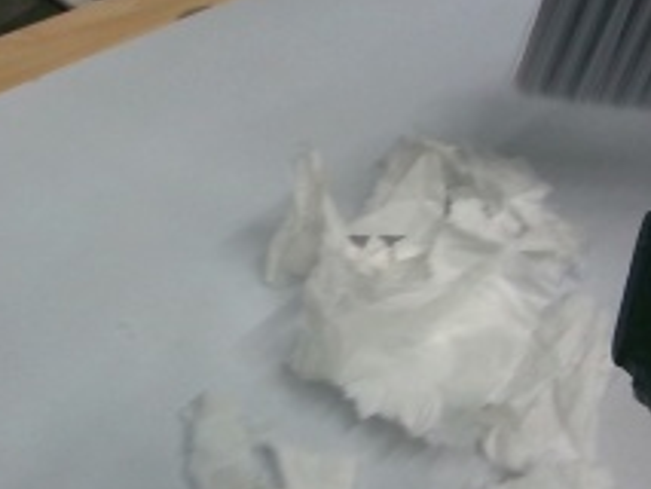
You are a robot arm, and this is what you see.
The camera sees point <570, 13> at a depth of 24.7cm.
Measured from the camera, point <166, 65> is 39.5cm away.
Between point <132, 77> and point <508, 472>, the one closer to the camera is point <508, 472>.
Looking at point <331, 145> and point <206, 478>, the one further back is point <331, 145>.
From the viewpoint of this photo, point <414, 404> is 23.5cm away.
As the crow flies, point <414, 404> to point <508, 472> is 3.5cm.
